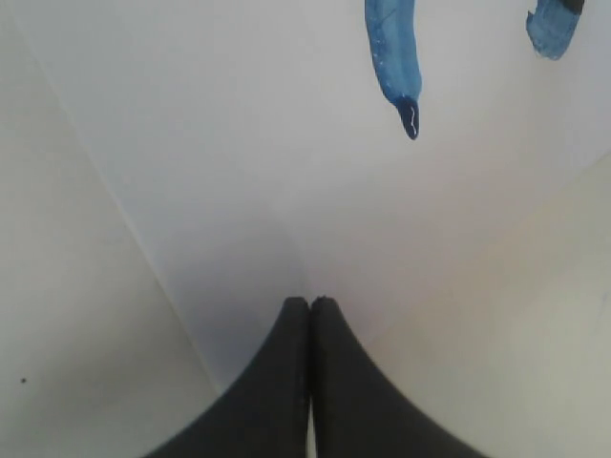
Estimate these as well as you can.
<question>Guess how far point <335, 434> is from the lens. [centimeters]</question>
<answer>roughly 6.4 centimeters</answer>
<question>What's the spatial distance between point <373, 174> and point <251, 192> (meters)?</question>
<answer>roughly 0.043 meters</answer>
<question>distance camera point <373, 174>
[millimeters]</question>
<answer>roughly 150 millimeters</answer>
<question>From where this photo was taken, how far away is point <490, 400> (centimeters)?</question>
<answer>roughly 15.2 centimeters</answer>
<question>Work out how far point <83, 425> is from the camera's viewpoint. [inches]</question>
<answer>roughly 3.9 inches</answer>
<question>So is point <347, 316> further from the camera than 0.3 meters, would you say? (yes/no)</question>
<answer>no</answer>
